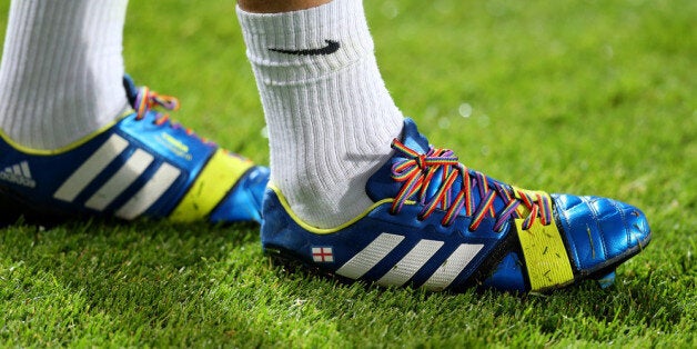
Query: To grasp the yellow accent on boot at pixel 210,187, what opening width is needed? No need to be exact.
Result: 3 cm
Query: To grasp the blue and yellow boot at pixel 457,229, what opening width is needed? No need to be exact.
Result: 10 cm
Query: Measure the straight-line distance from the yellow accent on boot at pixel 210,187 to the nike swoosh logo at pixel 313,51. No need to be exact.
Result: 23 cm
